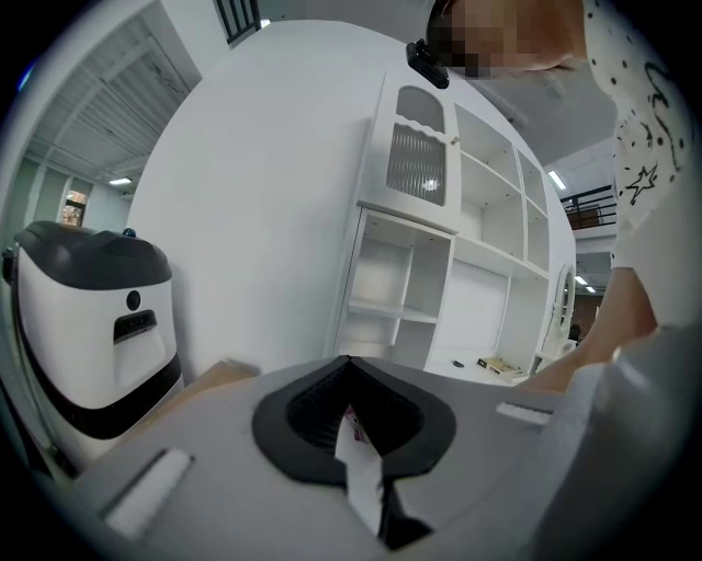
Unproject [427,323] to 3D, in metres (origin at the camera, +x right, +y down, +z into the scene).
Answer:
(0.227, 0.140, 0.456)

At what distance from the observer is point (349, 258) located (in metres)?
0.382

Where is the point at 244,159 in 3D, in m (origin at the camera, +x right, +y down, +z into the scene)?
(-0.471, -0.520, 0.562)

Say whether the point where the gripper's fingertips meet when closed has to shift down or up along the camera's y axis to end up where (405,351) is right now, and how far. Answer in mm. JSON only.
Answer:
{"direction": "down", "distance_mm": 212}

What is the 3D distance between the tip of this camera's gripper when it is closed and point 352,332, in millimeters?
542

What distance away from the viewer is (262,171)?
57.6 centimetres

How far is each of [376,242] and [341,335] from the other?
0.392m

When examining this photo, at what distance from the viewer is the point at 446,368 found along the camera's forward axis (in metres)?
0.607

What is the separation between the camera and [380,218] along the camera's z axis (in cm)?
39.5

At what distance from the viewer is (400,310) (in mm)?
460

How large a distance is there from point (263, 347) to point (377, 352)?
0.463 meters

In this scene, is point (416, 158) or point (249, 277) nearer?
point (416, 158)

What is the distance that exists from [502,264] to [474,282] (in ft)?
0.627

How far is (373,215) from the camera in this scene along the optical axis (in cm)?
38.5

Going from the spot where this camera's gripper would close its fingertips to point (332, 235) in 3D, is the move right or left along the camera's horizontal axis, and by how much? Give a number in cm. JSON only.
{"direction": "left", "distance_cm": 7.6}

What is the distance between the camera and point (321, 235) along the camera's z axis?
61.2 cm

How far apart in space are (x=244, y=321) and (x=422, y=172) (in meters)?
0.802

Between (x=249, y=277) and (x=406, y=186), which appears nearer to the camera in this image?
(x=406, y=186)

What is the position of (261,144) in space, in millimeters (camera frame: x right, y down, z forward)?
(-400, -598, 568)

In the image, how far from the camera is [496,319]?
0.746 meters

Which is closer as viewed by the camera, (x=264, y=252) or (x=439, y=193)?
(x=439, y=193)

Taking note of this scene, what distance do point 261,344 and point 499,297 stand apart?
4.012 ft

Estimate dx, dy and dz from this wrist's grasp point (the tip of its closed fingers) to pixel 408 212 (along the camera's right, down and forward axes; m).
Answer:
(0.134, -0.213, 0.269)

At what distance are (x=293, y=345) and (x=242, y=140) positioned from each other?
953 millimetres

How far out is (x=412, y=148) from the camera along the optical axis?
0.385m
